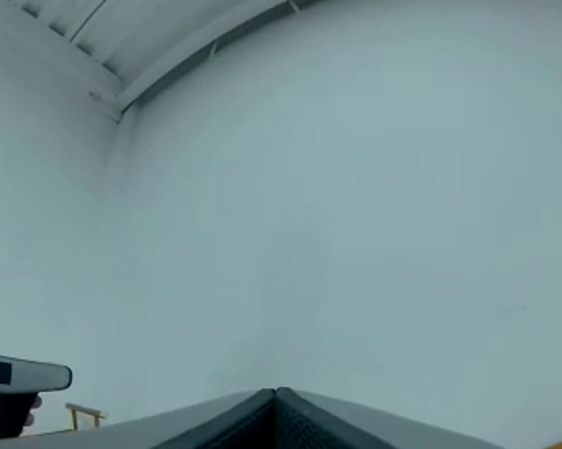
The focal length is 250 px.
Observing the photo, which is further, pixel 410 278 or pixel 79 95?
pixel 79 95

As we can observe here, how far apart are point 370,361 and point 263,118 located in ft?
3.093

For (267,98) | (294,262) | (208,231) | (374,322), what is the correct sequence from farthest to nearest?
(267,98), (208,231), (294,262), (374,322)

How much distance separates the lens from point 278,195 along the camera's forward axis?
0.822 meters

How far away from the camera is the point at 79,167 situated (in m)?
1.237

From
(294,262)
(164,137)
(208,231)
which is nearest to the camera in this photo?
(294,262)

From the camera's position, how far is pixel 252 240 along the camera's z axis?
31.55 inches

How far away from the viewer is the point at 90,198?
1262 mm

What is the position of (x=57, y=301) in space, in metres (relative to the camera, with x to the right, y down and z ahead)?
(-1.081, 0.317, 0.907)

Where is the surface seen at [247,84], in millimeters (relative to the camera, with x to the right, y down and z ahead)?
(-155, -677, 1145)

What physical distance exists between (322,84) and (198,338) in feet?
3.449

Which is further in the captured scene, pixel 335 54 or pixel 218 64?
pixel 218 64

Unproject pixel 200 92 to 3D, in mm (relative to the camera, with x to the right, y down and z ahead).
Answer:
(-443, -755, 1322)

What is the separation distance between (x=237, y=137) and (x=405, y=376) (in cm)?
101.6

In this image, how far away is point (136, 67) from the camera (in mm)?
1531

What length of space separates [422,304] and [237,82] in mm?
1243

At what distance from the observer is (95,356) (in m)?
0.973

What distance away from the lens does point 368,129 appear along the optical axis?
76.9 cm

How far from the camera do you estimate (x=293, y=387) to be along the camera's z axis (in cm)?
56.8

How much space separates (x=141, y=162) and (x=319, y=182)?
1095 millimetres

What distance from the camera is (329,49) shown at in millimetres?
1004

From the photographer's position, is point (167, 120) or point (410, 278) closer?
point (410, 278)

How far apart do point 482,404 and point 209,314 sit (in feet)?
2.677
